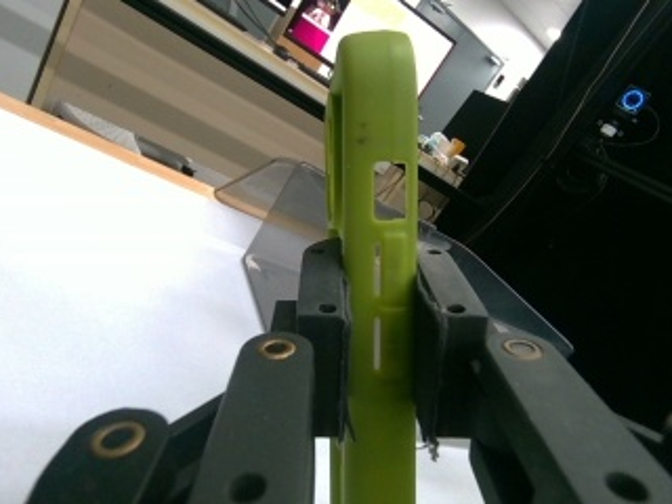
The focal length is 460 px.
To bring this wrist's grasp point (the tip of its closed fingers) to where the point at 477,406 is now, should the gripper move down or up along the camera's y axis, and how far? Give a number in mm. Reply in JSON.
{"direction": "down", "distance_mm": 19}

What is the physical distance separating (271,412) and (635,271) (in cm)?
153.6

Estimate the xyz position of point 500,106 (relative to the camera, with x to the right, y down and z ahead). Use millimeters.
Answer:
(741, -658, 2062)

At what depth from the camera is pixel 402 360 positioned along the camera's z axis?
0.303 feet

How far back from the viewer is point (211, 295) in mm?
318

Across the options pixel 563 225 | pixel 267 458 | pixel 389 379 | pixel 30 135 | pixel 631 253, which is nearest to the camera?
pixel 267 458

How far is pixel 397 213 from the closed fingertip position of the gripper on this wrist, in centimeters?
2.8

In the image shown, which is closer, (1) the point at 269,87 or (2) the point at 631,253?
(1) the point at 269,87

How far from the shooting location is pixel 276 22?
1.877m

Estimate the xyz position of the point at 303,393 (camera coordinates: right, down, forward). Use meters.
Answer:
(-0.004, 0.019, 0.062)

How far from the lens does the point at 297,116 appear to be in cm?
150.6

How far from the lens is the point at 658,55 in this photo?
1.391m

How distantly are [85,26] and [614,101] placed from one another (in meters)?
1.544

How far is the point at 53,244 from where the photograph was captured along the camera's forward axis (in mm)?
266

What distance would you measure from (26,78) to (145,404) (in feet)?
4.401

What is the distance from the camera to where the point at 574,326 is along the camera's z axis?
1426 mm

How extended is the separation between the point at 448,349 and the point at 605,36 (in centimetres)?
157.9

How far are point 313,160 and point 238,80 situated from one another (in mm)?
370

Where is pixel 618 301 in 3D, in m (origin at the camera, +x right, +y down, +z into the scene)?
(0.825, 0.145, 1.341)

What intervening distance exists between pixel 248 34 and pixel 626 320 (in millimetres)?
1426

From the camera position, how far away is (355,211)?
91 millimetres

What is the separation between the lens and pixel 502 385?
66 millimetres

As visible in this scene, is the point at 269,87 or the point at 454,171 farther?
the point at 454,171

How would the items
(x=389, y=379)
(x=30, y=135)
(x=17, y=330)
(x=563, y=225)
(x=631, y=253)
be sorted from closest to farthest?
(x=389, y=379) < (x=17, y=330) < (x=30, y=135) < (x=631, y=253) < (x=563, y=225)

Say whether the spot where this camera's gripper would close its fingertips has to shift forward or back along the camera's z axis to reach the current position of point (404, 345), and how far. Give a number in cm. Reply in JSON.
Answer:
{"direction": "back", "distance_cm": 2.2}

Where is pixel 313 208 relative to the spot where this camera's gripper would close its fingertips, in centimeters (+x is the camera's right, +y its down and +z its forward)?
(-2.3, -3.7, 20.2)
